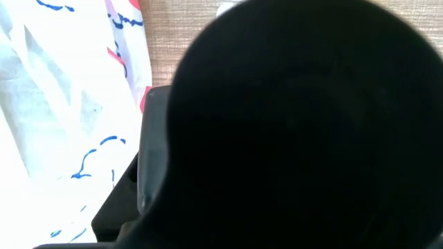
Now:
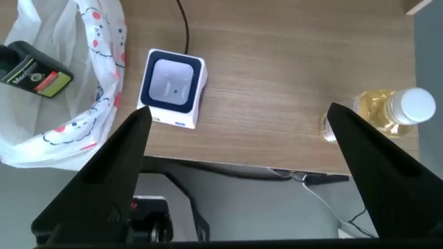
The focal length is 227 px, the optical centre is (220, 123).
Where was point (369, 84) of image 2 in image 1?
out of view
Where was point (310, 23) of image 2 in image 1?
out of view
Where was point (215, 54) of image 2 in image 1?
out of view
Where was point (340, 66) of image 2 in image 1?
out of view
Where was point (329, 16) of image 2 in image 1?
out of view
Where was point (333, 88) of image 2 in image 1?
out of view
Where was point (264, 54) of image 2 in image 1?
out of view
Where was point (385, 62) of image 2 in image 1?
out of view
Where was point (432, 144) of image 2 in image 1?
out of view
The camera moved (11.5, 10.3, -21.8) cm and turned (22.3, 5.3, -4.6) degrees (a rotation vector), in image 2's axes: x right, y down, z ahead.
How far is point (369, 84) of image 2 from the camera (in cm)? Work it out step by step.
Match in image 1: out of view, so can't triangulate
Depth: about 44.5 cm
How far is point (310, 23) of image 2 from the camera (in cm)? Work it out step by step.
Match in image 1: out of view, so can't triangulate
Depth: about 46.8 cm
